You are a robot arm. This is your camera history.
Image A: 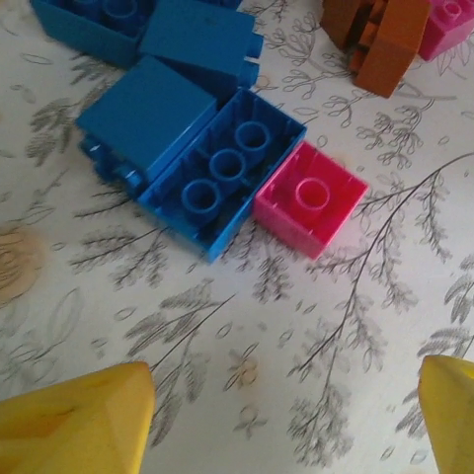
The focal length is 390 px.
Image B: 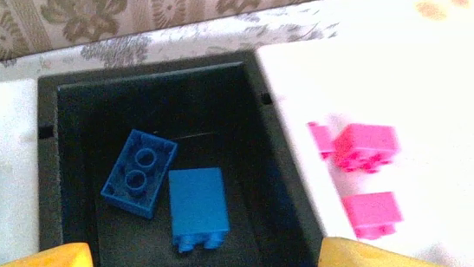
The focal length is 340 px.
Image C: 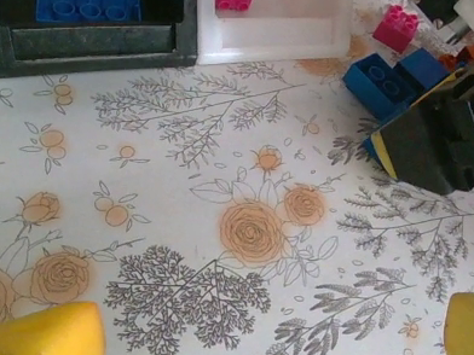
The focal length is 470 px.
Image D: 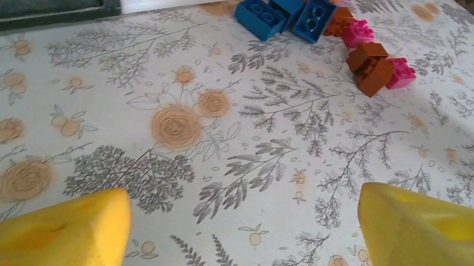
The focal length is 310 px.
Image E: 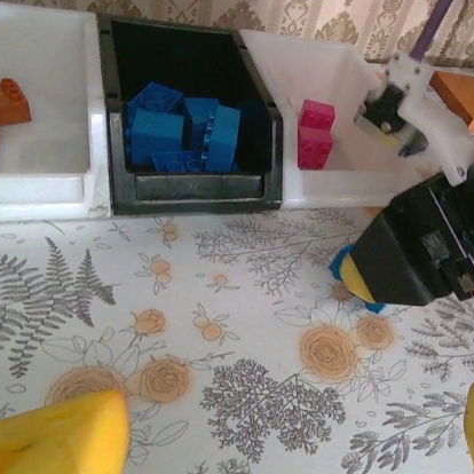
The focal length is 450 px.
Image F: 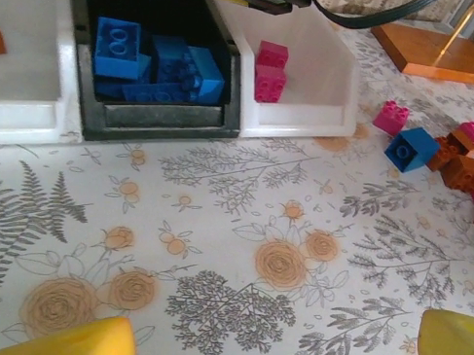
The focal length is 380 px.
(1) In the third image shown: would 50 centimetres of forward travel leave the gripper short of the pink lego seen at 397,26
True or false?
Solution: false
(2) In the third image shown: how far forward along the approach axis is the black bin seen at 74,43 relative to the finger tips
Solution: ~19.7 centimetres
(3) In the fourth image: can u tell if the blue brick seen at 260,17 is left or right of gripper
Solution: right
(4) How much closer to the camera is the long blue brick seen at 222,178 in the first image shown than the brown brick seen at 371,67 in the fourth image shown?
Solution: 19.7 centimetres
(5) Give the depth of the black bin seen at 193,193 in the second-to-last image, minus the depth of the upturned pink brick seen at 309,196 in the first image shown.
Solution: 16.6 centimetres
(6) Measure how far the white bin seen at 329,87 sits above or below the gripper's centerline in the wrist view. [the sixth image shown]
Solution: up: 0.2 centimetres
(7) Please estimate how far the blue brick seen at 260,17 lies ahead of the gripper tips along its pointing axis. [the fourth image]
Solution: ~28.1 centimetres
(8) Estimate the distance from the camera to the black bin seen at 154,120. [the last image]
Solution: ~29.0 centimetres
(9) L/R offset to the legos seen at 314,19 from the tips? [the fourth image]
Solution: right: 8.4 centimetres
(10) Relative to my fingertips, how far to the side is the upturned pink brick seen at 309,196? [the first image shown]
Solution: right: 1.0 centimetres
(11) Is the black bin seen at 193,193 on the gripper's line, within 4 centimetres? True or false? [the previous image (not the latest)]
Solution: false
